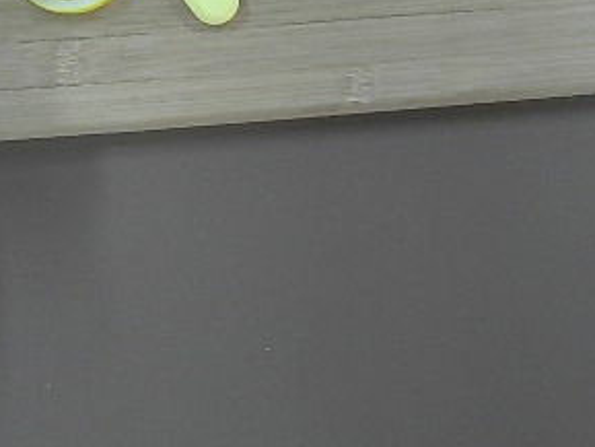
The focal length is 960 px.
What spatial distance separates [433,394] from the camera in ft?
1.438

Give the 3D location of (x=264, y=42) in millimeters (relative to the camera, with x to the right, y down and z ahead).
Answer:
(-15, -85, 445)

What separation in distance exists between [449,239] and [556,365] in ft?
0.246

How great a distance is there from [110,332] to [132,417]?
3.9cm

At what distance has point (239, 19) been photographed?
446mm

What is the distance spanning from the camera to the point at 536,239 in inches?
17.52

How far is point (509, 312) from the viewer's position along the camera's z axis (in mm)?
442

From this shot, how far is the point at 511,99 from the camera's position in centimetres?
44.7

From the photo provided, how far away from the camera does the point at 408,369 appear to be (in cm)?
43.9

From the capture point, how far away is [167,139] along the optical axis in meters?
0.452

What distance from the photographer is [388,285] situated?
1.455 ft

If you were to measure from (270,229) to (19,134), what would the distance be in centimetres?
12.3

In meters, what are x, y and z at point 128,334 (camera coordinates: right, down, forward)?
(-0.076, 0.050, 0.442)

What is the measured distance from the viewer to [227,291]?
444mm

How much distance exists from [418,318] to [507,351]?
0.043m

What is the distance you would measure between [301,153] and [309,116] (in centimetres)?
1.8

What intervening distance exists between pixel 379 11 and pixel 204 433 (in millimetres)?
210

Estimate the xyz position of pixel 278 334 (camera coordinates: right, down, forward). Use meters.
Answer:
(-0.008, 0.050, 0.442)
